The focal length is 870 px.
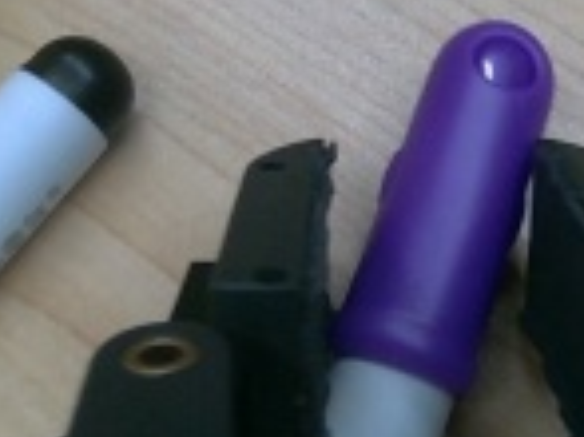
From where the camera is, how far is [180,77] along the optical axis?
4.88 inches

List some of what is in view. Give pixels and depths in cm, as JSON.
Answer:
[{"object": "purple-capped marker", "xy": [450, 212], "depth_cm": 8.7}]

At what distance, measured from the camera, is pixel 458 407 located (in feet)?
0.352

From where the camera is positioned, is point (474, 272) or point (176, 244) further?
point (176, 244)

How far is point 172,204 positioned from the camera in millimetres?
118

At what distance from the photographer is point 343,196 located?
117 mm

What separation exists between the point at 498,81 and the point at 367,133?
30 millimetres

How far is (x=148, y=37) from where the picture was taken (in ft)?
0.414

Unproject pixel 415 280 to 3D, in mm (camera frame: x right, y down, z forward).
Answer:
(12, 6, 84)

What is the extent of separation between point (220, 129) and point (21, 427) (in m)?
0.045

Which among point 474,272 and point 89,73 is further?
point 89,73

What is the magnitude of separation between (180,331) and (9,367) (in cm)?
5.1

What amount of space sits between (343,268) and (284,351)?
0.035 metres

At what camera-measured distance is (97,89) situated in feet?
0.363

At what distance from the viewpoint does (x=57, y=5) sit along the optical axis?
0.423 ft

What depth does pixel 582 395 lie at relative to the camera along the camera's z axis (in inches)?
3.07

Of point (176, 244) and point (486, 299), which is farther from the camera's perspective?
point (176, 244)

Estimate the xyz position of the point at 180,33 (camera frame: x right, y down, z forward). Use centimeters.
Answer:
(-1.6, -2.7, 12.6)
